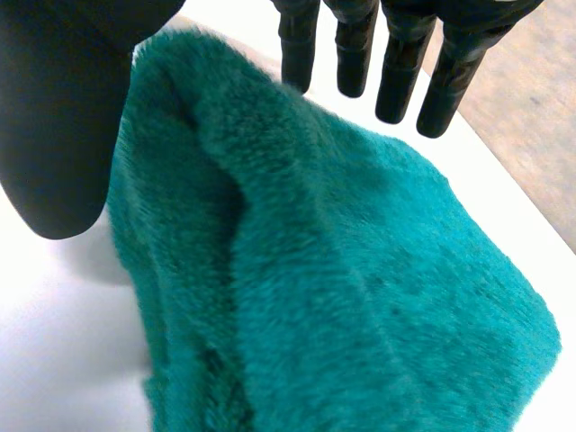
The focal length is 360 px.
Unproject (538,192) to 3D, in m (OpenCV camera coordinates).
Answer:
(0.415, -0.034, 0.574)

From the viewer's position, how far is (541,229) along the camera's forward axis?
1.748ft

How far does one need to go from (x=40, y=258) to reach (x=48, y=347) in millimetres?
66

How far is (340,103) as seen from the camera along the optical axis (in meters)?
0.507

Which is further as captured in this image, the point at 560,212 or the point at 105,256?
the point at 560,212

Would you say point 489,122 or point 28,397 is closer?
point 28,397

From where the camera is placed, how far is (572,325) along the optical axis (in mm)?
426

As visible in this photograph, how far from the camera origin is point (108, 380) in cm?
24.3

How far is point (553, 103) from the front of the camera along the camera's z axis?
22.35 inches

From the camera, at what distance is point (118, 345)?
0.838ft

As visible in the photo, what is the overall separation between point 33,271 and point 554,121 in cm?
71.6

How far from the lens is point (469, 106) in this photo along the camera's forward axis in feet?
2.208

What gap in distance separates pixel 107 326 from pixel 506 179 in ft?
2.008

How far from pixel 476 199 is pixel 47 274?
1.706 ft

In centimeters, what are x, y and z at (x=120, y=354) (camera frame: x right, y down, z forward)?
(-11.8, 10.1, 25.3)

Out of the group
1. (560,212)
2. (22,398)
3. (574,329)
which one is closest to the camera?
(22,398)

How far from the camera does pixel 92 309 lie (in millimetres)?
261
